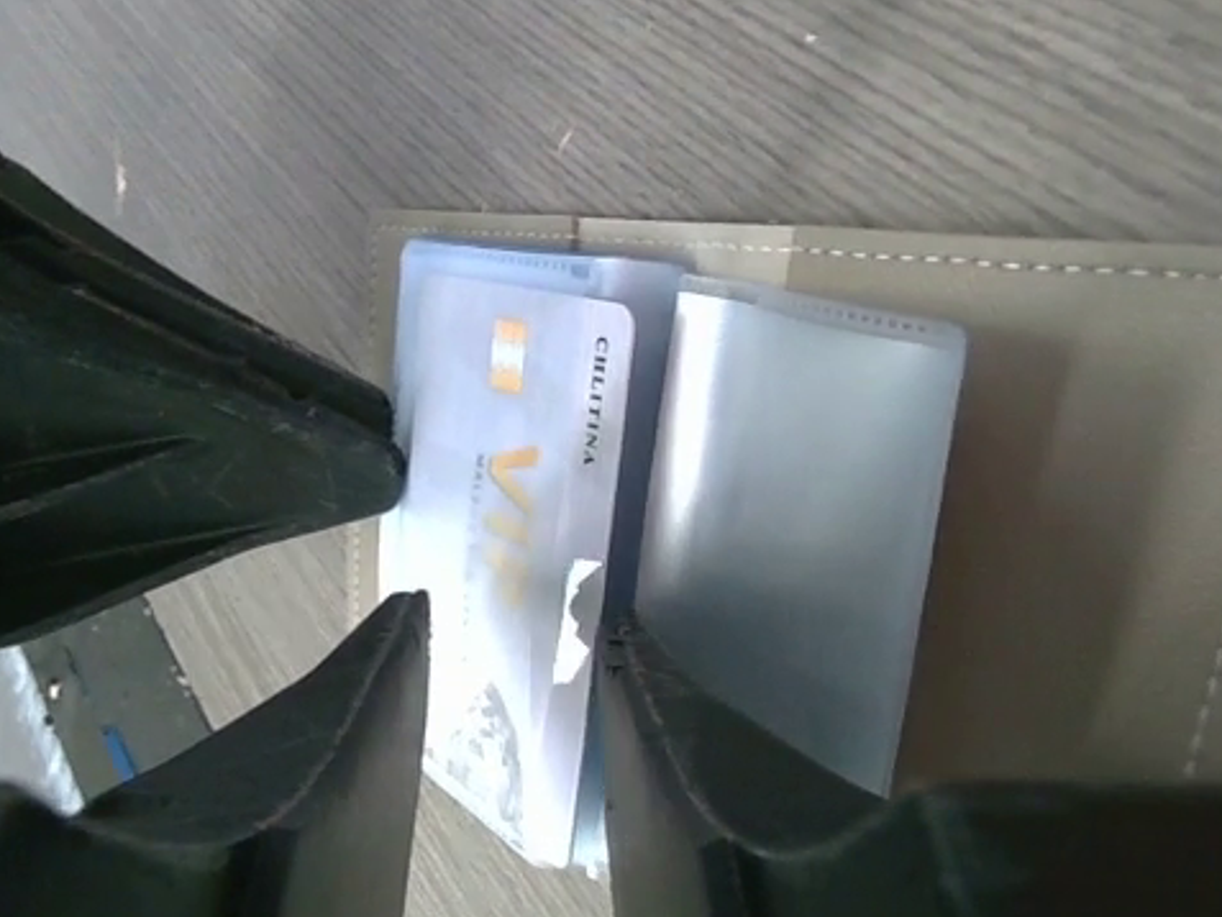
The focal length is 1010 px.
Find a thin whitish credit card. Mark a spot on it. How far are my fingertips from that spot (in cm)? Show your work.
Where the fingertips would meet: at (507, 622), depth ≈ 14.9 cm
Thin whitish credit card: at (503, 526), depth ≈ 15.9 cm
Forward = object depth - fingertip depth = 15.9 - 14.9 = 1.0 cm
Right of the fingertips ≈ -0.1 cm
Down from the fingertips ≈ -1.4 cm
Distance = √(forward² + right² + down²) = √(1.0² + (-0.1)² + (-1.4)²) = 1.7 cm
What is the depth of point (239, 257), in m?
0.244
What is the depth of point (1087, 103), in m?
0.105
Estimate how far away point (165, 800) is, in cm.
7.4
